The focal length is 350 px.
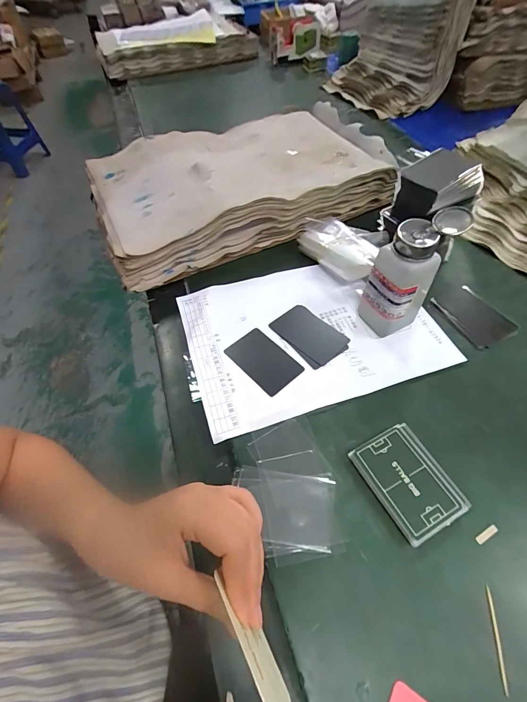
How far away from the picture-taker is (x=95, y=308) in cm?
153.7

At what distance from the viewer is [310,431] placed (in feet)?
1.15

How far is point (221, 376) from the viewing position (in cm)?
38.7

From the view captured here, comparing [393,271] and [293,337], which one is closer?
[393,271]

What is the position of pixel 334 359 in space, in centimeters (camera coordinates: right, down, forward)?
(8.3, 1.0, 40.2)

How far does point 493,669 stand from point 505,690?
11mm

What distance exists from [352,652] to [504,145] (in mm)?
769

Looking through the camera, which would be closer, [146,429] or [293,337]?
[293,337]

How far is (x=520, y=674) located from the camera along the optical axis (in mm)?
243

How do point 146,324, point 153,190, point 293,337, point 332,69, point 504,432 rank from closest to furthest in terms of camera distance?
point 504,432
point 293,337
point 153,190
point 332,69
point 146,324

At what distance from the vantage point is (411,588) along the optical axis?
0.889ft

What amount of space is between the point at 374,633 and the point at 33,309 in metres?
1.75

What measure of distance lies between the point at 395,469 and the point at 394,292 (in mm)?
177

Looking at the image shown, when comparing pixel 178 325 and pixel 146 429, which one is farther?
pixel 146 429

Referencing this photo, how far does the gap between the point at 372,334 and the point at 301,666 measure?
0.32 meters

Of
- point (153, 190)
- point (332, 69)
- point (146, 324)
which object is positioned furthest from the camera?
point (146, 324)

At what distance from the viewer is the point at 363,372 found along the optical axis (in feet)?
1.28

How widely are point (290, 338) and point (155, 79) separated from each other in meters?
1.05

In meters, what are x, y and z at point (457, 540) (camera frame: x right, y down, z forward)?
(0.164, 0.160, 0.291)

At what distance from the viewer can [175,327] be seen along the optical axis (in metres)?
0.45

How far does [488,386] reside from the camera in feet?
1.21

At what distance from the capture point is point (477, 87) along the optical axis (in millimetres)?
779

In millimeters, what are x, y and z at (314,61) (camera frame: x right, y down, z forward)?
(155, -884, 1054)
